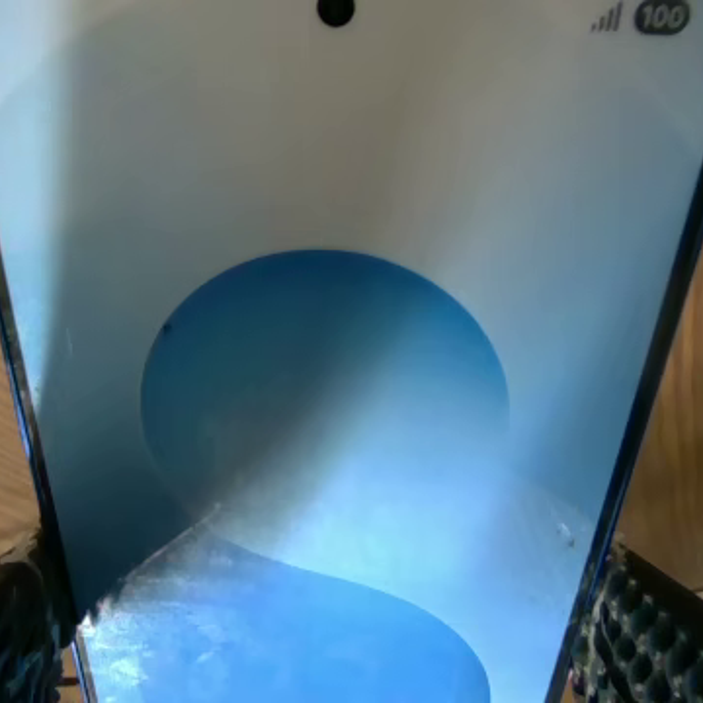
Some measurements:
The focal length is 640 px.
> Tell me how far into the scene the phone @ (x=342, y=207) sits, measured from the camera.
6.7 cm.
> How do I reposition the tool tip sideways and up or down so it's aimed at the phone?
Right: 0.3 cm, up: 5.6 cm.
